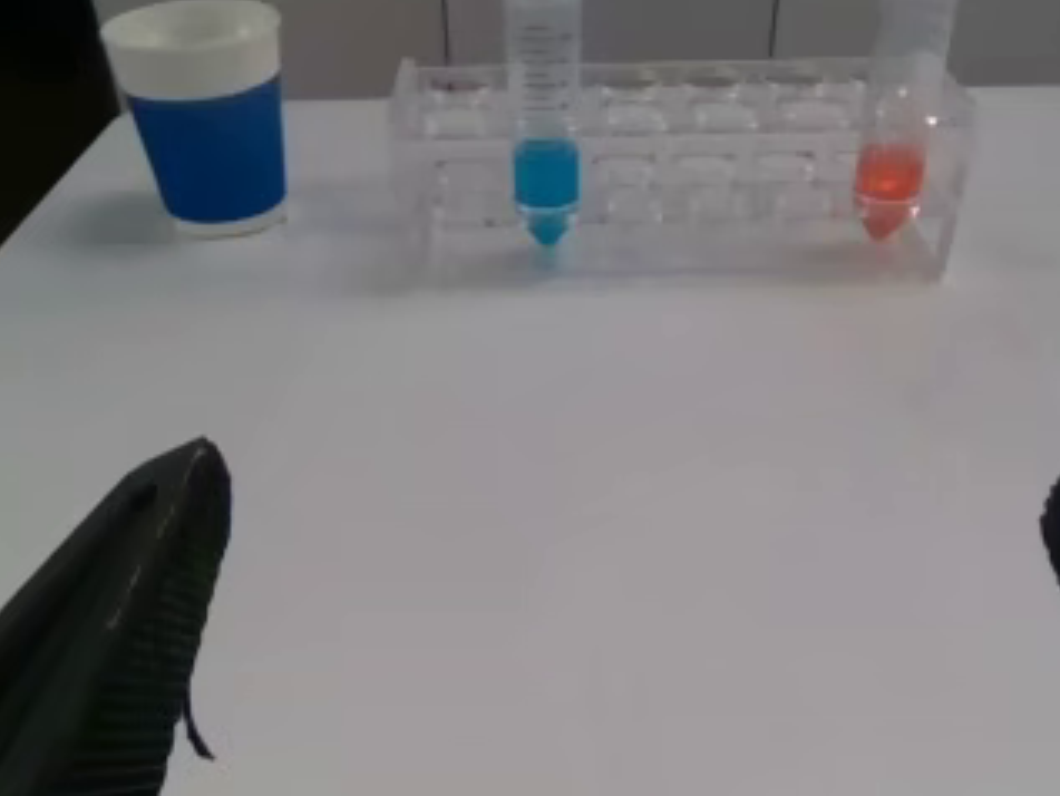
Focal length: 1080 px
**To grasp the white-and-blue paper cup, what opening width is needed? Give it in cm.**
6.3 centimetres

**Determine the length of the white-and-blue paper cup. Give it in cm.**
10.6 centimetres

